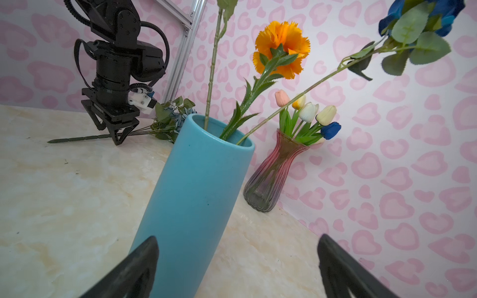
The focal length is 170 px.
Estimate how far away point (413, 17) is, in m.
0.189
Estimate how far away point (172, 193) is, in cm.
14.8
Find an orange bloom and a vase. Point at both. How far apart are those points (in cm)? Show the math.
Orange bloom: pixel (284, 33), depth ~ 22.5 cm
Vase: pixel (196, 191), depth ~ 14.3 cm
Gap in the image plane ~ 20.6 cm
Depth gap = 22.5 - 14.3 = 8.2 cm
Distance = sqrt(gap in the image plane**2 + depth gap**2) = sqrt(20.6**2 + 8.2**2) = 22.2 cm
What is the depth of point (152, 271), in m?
0.087
